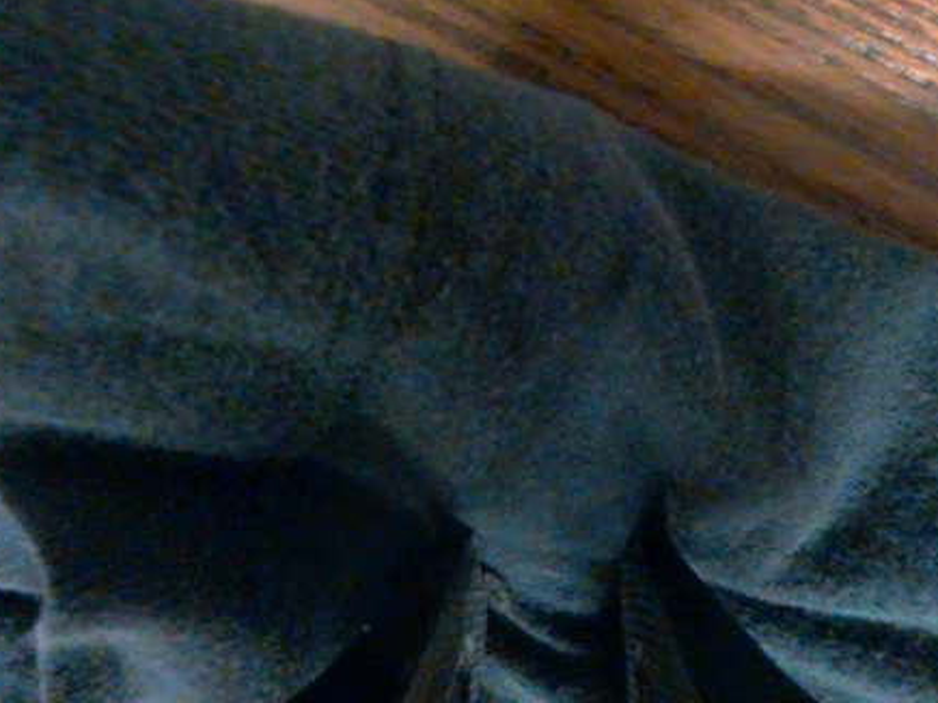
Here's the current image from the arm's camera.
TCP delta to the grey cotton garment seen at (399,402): left: 0.02 m, up: 0.02 m and forward: 0.01 m
